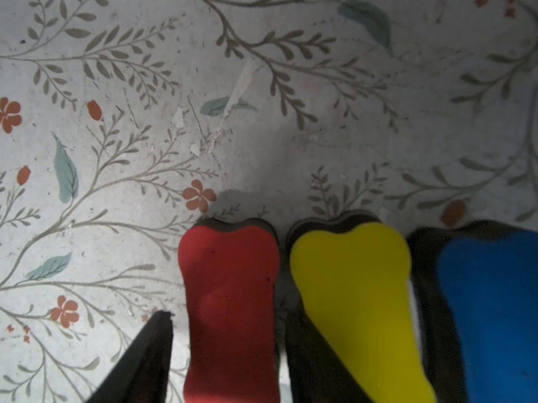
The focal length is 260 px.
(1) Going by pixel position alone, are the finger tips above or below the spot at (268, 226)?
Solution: below
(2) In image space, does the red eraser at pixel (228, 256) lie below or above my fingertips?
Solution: above
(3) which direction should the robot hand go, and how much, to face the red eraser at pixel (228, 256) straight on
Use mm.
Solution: 2 mm left, 20 mm up
